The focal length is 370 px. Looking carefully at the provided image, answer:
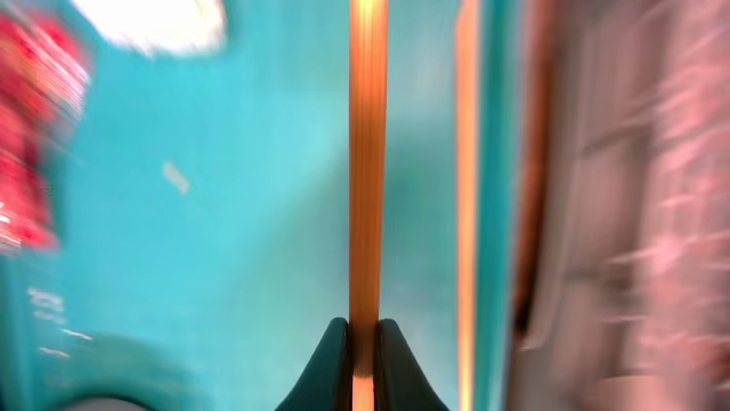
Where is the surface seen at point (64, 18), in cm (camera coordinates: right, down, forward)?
(-15.6, -9.7, 19.3)

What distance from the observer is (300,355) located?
0.691 ft

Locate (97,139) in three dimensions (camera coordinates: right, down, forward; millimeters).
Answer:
(-145, -35, 202)

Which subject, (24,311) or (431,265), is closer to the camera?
(431,265)

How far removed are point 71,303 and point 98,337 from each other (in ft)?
0.09

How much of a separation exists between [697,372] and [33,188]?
377 mm

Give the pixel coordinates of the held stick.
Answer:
(367, 171)

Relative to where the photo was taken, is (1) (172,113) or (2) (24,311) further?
(2) (24,311)

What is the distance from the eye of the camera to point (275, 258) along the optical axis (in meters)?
0.20

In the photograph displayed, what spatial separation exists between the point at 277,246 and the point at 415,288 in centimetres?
7.8

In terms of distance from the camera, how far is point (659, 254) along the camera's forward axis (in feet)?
0.61

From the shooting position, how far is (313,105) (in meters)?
0.19

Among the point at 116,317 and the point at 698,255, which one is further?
the point at 116,317

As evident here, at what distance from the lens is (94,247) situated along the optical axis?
0.21 metres

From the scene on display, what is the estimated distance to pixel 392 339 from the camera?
8.0 centimetres

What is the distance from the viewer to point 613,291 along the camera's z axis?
19.1 cm

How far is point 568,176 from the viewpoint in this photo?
182 mm

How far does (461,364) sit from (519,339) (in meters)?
0.03
